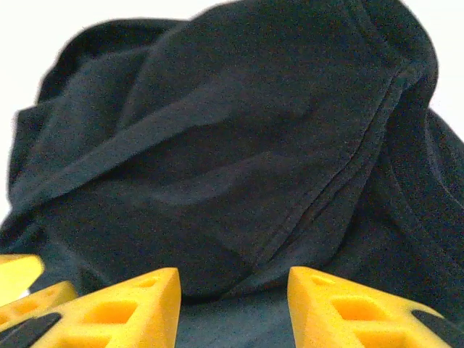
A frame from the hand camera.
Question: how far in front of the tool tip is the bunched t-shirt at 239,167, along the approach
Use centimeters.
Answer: ~7.5 centimeters

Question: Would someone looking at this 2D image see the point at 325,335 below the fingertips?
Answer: yes

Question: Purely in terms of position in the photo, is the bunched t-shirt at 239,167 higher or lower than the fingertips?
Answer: higher

